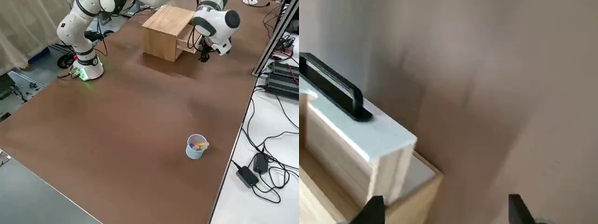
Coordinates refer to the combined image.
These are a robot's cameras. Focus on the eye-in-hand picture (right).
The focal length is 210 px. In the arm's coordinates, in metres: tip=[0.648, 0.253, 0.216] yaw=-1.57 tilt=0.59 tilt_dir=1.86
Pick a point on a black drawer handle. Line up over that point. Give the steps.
Black drawer handle: at (331, 92)
Spot straight below the gripper: (527, 125)
Offset right in the picture ≈ -0.255 m
Offset up in the picture ≈ 0.052 m
Picture right, in the arm's axes = (cos(yaw), sin(yaw)) = (cos(-1.57), sin(-1.57)) = (0.001, -1.000)
Picture up, in the arm's axes = (-sin(yaw), cos(yaw)) = (1.000, 0.001)
Move = offset right · picture right + offset up · picture up = -0.255 · (0.001, -1.000) + 0.052 · (1.000, 0.001) = (0.052, 0.255) m
Goal = tip + move = (0.648, 0.253) + (0.052, 0.255) = (0.700, 0.508) m
Distance to move = √(0.052² + 0.255²) = 0.260 m
Lined up to begin with (within 0.02 m)? 0.260 ≥ 0.02, so no
